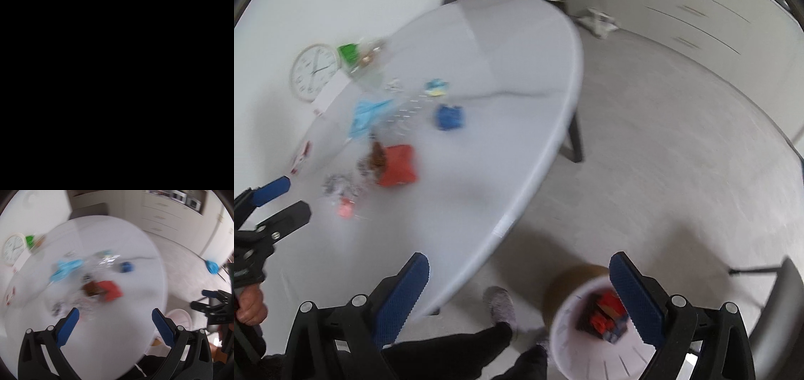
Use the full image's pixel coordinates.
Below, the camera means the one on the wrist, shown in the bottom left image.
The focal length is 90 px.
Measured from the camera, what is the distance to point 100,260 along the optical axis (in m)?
0.35

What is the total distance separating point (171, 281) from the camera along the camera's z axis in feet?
3.64

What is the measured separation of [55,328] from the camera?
0.07 m

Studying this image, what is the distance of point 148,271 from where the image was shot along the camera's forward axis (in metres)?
0.31

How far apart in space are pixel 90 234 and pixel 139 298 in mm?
453

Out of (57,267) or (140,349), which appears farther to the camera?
(57,267)

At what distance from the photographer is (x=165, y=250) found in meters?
1.39

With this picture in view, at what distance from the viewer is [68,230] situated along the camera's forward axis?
0.54 metres

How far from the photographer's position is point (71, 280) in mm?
314

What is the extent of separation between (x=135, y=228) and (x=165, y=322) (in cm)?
55.0

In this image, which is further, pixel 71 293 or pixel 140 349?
pixel 71 293

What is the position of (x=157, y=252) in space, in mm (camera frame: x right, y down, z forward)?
(192, -150, 361)

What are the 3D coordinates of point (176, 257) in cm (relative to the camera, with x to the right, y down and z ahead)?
(112.5, -51.7, 132.5)

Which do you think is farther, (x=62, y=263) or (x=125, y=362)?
(x=62, y=263)

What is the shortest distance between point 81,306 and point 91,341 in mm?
107

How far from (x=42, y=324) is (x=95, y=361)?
0.24m

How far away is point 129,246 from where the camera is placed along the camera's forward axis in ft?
1.25
